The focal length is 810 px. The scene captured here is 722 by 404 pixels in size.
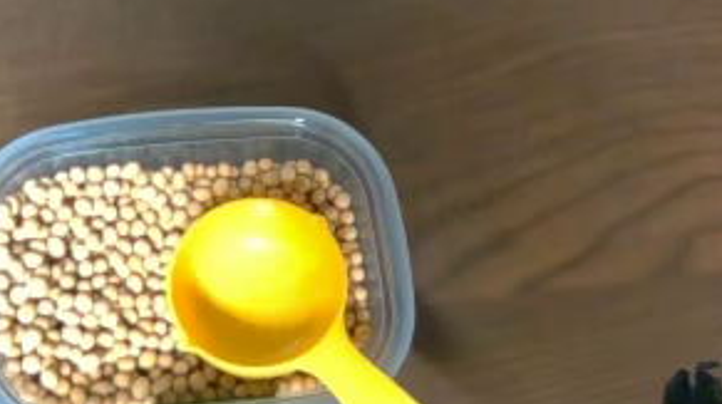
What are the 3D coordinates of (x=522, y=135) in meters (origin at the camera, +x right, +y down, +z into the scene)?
(0.075, -0.032, 0.406)

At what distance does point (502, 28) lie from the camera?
42.1cm

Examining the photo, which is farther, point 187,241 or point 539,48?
point 539,48

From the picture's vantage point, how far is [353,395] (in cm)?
27.5

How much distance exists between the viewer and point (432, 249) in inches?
14.97

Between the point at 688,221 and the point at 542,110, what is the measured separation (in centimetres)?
8.6

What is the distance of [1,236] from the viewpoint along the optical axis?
277 millimetres

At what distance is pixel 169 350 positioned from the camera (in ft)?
0.993

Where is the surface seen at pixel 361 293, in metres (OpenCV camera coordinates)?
(-0.001, 0.034, 0.301)

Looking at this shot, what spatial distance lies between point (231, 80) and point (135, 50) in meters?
0.049

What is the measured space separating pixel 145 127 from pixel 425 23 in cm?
17.5

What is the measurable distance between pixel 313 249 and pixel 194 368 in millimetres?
66

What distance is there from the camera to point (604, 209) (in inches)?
15.90

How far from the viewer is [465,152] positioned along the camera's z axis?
1.303 ft

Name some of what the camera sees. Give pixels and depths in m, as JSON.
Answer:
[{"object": "yellow scoop", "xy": [296, 320], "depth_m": 0.289}]

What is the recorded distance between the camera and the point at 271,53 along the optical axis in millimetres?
391

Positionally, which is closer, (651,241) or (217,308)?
(217,308)

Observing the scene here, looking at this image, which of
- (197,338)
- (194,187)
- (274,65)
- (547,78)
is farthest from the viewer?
(547,78)
